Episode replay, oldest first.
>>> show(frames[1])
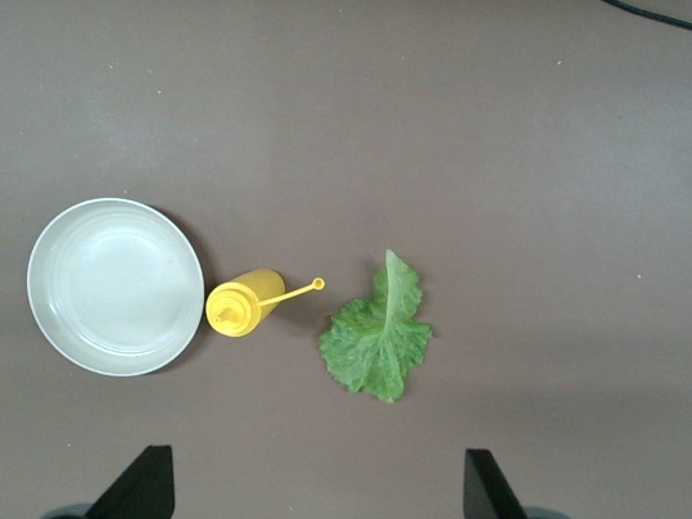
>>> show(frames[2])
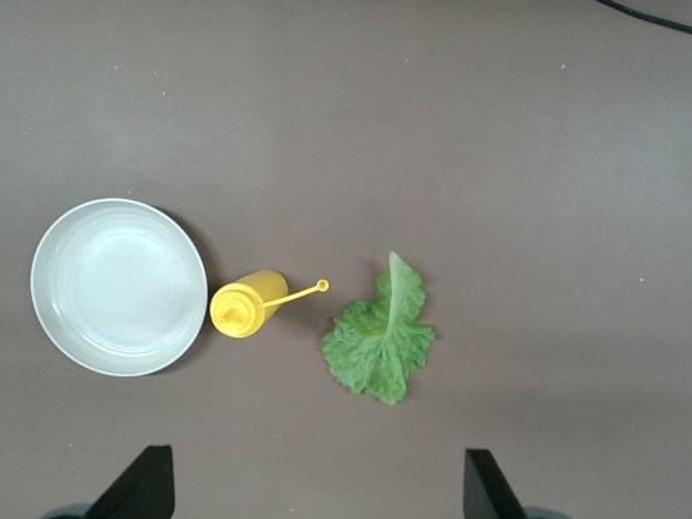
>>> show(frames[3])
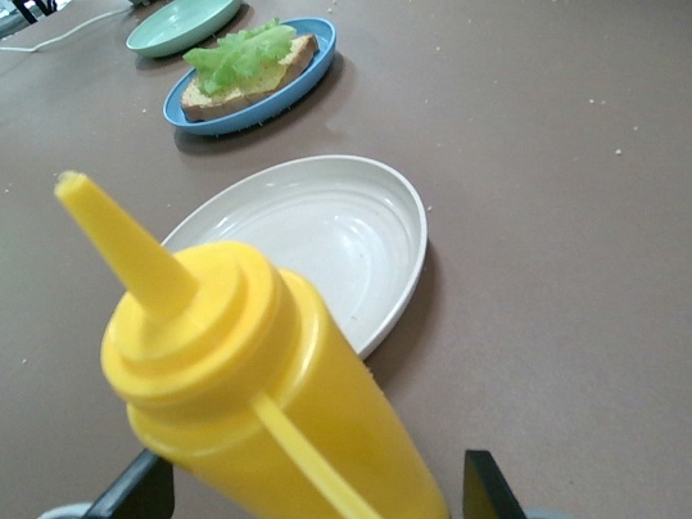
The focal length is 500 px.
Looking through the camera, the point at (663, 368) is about 0.20 m away.
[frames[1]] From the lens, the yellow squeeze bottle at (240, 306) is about 0.41 m away.
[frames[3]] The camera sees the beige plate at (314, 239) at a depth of 0.33 m.
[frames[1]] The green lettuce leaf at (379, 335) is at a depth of 0.54 m.
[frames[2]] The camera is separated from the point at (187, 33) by 0.55 m.
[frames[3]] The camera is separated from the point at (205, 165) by 0.47 m.
